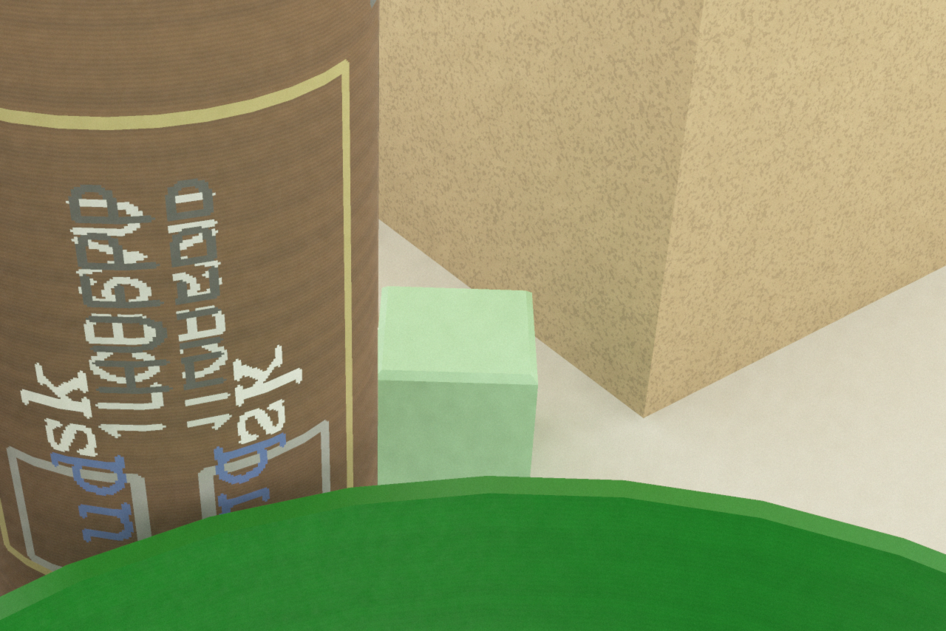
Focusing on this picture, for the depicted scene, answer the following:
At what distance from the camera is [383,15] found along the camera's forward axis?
30.1cm

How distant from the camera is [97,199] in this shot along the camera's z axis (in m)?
0.136

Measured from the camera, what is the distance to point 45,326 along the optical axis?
145 millimetres

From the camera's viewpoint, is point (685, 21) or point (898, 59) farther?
point (898, 59)

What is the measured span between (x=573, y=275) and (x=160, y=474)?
0.135 metres

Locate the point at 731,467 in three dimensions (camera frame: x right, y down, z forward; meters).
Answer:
(0.049, 0.029, 0.263)

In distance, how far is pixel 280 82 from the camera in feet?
0.447

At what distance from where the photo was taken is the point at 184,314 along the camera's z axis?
0.145m

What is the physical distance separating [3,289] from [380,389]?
10.0 centimetres

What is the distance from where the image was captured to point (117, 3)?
0.124 m

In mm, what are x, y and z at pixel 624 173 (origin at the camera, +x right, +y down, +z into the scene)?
(28, -26, 254)

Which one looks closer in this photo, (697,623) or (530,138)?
(697,623)

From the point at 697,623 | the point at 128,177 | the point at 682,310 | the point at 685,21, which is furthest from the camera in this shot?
the point at 682,310

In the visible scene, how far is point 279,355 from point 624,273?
121mm

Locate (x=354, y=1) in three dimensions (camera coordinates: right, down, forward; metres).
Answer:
(-0.012, -0.032, 0.141)

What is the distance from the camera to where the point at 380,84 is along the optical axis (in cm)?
31.1

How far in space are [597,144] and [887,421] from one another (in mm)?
82

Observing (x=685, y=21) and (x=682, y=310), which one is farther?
(x=682, y=310)

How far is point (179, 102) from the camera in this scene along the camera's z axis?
131mm

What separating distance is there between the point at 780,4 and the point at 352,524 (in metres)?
0.128

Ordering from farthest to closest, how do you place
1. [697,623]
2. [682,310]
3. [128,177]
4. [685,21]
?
[682,310] > [685,21] > [697,623] > [128,177]

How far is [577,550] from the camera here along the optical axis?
0.163 meters

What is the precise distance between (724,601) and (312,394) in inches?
2.12
